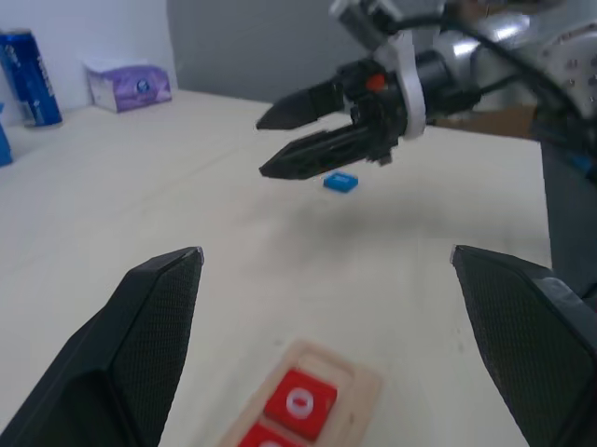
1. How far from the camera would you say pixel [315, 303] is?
0.283 m
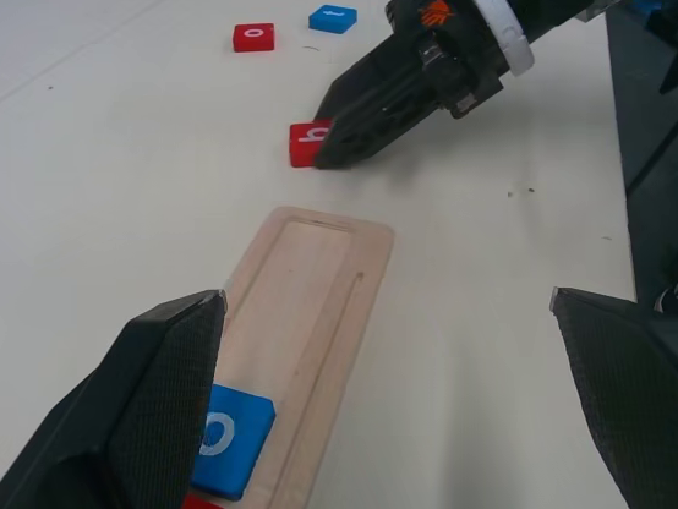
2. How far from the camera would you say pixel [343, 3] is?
0.440 m
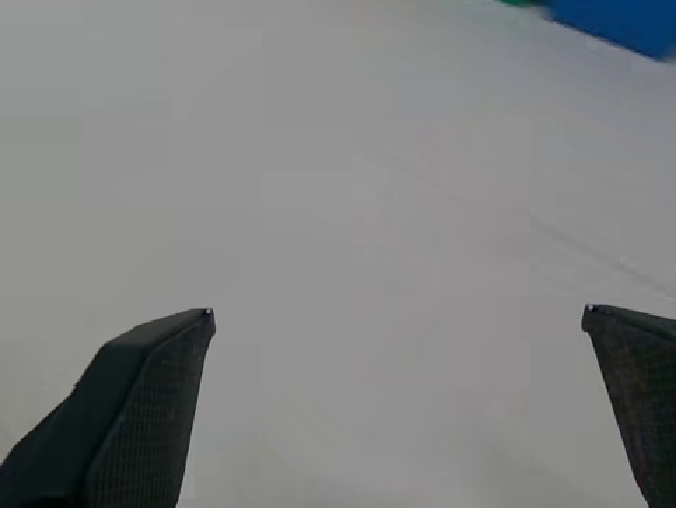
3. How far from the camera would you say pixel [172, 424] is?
0.081 m
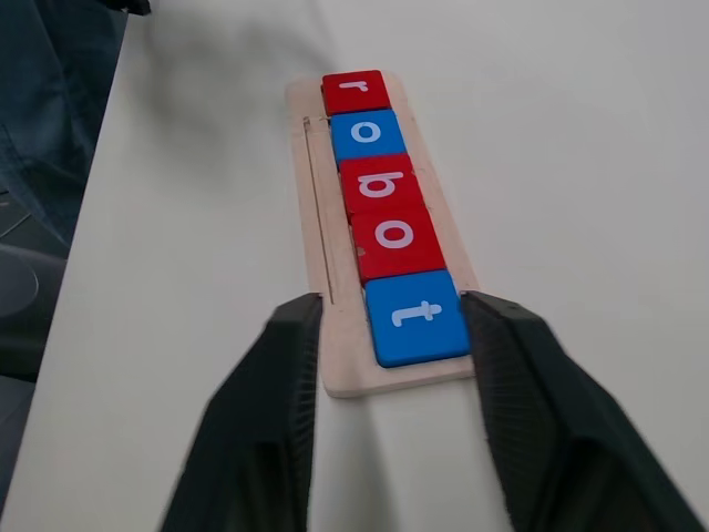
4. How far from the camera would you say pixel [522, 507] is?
0.070 m
